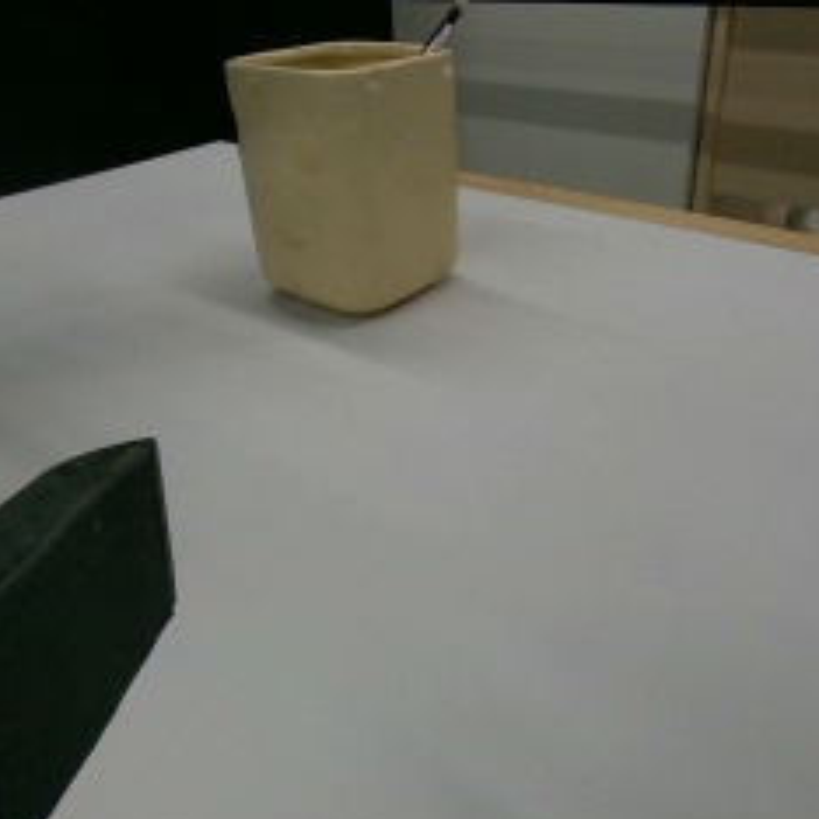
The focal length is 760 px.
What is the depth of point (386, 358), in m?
0.327
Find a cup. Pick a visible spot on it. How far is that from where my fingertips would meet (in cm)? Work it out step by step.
Where the fingertips would meet: pixel (513, 463), depth ≈ 11.2 cm
Cup: pixel (344, 103), depth ≈ 30.3 cm
Forward = object depth - fingertip depth = 30.3 - 11.2 = 19.1 cm
Right of the fingertips ≈ -5.2 cm
Down from the fingertips ≈ -13.3 cm
Distance = sqrt(forward^2 + right^2 + down^2) = sqrt(19.1^2 + (-5.2)^2 + (-13.3)^2) = 23.8 cm
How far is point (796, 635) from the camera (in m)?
0.192
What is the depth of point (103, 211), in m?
0.532
